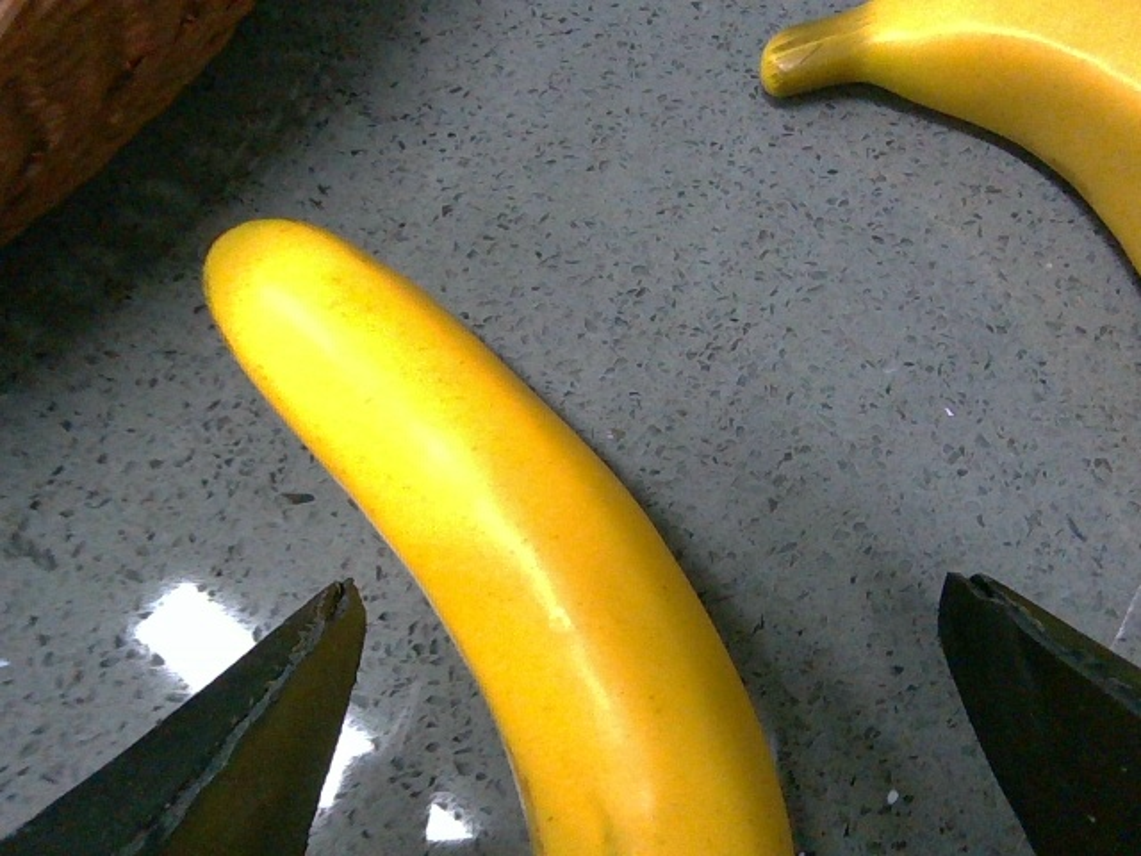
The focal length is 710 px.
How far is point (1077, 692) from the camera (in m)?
0.075
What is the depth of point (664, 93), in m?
0.193
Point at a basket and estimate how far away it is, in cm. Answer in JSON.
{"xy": [90, 66], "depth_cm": 12.6}
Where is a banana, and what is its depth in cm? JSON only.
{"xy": [573, 614], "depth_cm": 10.8}
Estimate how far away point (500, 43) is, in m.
0.199
